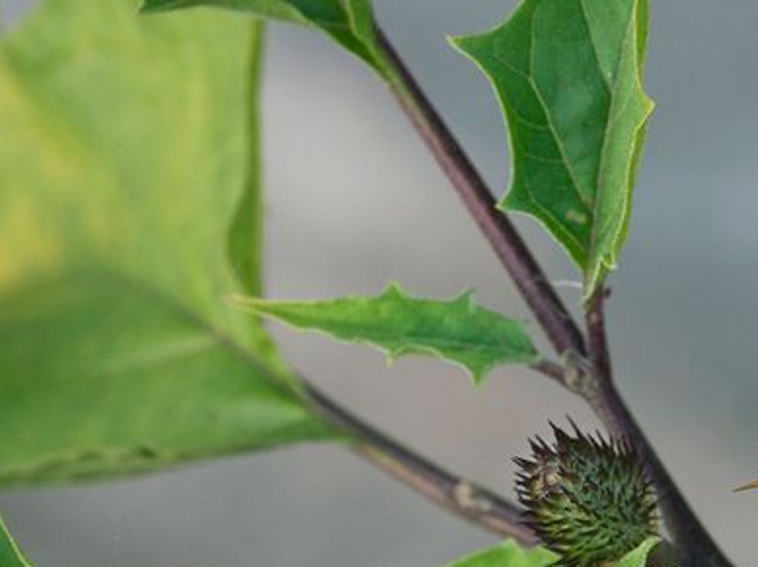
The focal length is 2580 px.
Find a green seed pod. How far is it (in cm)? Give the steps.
Position in the image: (585, 497)
Endpoints: (530, 439), (632, 548)
Size in pixels = √((632 - 530)² + (548 - 439)²) = 149 px
Physical size ≈ 1.2 cm
Depth = focal length · physical size / size in pixels = 2580 · 1.2 / 149 = 20.8 cm
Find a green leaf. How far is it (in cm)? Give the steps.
Position in the image: (412, 328)
Endpoints: (240, 301), (532, 343)
Size in pixels = √((532 - 240)² + (343 - 301)²) = 295 px
Physical size ≈ 2.6 cm
Depth = focal length · physical size / size in pixels = 2580 · 2.6 / 295 = 22.7 cm
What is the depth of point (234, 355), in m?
0.287
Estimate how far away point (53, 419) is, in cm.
29.6
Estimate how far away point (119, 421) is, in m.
0.292
